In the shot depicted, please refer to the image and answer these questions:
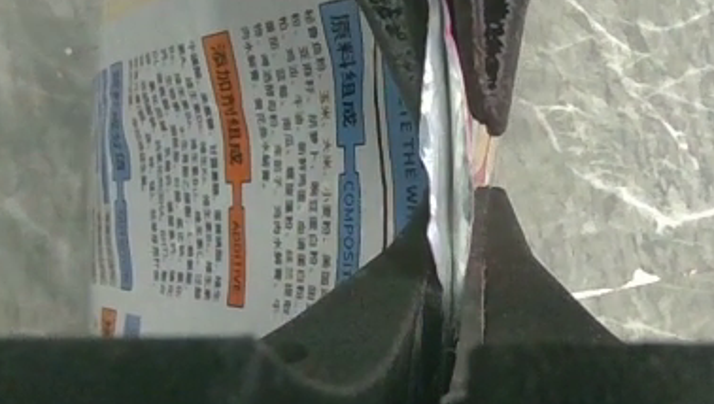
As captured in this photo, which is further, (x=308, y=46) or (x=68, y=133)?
(x=68, y=133)

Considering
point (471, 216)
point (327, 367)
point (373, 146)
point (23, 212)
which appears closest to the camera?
point (327, 367)

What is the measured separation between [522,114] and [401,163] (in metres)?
0.306

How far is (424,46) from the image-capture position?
104 mm

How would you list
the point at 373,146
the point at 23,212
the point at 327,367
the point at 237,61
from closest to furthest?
the point at 327,367, the point at 373,146, the point at 237,61, the point at 23,212

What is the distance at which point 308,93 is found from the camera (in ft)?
0.602

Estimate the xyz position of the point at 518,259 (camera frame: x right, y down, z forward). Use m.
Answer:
(0.021, 0.008, 0.107)

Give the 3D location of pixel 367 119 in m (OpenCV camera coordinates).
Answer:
(0.002, -0.017, 0.170)

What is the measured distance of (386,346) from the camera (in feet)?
0.264

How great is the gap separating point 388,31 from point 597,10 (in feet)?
1.352

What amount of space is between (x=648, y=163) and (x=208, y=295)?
0.340 metres

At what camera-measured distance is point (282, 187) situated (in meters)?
0.196

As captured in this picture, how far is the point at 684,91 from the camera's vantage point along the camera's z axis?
49.8 cm

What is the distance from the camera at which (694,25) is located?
0.503 metres

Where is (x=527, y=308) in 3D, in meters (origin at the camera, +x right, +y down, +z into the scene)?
(0.019, 0.012, 0.089)

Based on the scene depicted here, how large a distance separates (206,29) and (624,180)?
0.336 metres

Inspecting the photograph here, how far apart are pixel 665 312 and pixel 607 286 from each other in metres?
0.048

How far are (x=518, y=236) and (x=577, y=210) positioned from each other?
1.203ft

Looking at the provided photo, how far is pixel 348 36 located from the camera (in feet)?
0.559

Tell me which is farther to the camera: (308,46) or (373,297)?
(308,46)

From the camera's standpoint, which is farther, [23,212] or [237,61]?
[23,212]

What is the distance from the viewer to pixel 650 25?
0.490 metres

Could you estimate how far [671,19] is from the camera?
1.628 ft
